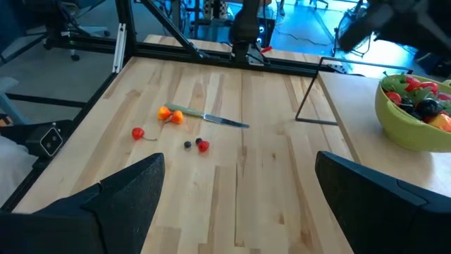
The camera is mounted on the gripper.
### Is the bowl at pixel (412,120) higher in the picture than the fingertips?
Yes.

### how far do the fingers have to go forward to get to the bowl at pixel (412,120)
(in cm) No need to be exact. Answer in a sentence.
Looking down the gripper's axis, the fingertips are behind the bowl at pixel (412,120) by 18 cm.

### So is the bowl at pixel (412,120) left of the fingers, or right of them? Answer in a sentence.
From the hand's current position, the bowl at pixel (412,120) is to the right.

